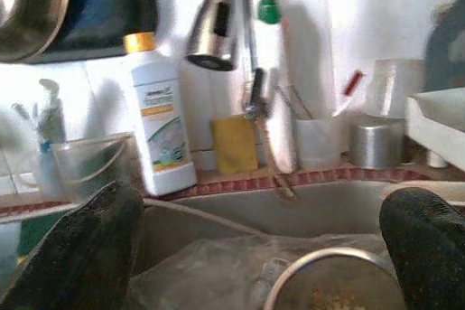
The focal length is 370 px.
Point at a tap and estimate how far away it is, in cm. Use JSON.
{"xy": [211, 46], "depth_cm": 34.1}
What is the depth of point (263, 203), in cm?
55.5
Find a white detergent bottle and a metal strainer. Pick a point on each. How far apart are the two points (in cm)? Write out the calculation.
White detergent bottle: pixel (152, 89), depth ~ 49.7 cm
Metal strainer: pixel (336, 297), depth ~ 46.9 cm
Difference in the image plane ~ 36.7 cm
Depth difference = 49.7 - 46.9 = 2.8 cm
Straight-line distance = sqrt(difference in the image plane**2 + depth difference**2) = sqrt(36.7**2 + 2.8**2) = 36.8 cm
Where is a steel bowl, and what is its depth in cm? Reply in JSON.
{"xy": [5, 14], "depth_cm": 47.7}
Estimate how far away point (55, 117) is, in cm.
55.0
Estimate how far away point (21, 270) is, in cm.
6.1
